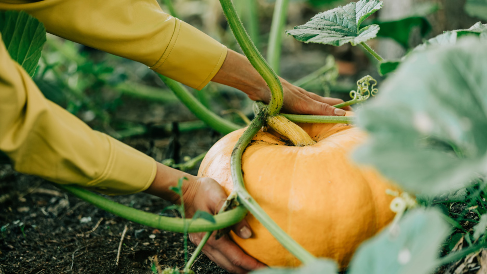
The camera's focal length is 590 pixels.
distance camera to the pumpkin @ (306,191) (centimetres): 88.6
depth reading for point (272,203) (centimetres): 90.1
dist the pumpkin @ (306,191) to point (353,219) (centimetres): 8.1
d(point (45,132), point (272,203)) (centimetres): 34.4
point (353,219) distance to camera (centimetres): 87.7
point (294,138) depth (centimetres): 100.7
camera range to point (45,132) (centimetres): 78.7
